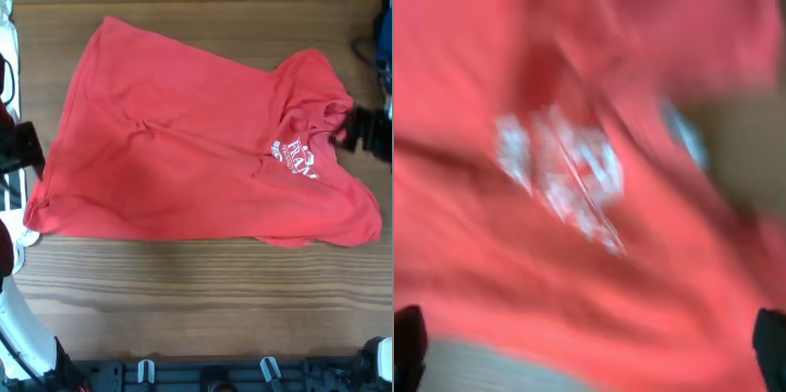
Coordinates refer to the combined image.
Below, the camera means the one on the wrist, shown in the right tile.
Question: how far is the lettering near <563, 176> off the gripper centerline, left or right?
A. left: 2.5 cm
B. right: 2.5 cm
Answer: A. left: 2.5 cm

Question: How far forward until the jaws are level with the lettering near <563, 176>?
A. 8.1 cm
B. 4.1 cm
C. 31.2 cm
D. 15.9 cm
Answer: D. 15.9 cm

